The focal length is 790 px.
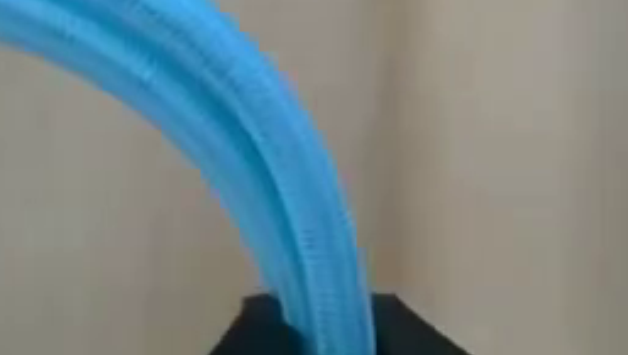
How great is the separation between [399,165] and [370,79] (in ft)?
0.06

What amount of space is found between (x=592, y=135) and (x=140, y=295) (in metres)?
0.10

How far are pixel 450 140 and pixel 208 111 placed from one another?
0.08 metres

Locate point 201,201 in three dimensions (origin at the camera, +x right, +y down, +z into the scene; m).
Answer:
(-0.022, 0.005, 0.155)

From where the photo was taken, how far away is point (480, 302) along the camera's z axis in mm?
161

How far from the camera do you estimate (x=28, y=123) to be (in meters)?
0.15

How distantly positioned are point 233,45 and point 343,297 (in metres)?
0.03

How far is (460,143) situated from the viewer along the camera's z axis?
0.527 feet

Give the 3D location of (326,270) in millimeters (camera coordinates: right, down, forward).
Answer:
(1, 11, 91)

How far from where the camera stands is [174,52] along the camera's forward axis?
0.296 ft

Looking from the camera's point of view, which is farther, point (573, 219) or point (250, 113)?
point (573, 219)

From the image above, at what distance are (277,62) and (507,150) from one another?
4.9cm

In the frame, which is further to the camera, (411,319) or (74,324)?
(74,324)

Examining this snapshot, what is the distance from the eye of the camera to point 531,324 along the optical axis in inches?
6.37

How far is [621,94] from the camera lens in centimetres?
16.4

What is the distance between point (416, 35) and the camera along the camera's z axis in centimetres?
16.0

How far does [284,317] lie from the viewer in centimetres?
9.7

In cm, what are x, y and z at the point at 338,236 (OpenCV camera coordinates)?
(0.3, 0.7, 9.2)

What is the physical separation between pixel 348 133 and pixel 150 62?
0.234ft

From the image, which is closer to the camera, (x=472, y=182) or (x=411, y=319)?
(x=411, y=319)

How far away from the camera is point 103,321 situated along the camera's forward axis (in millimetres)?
153
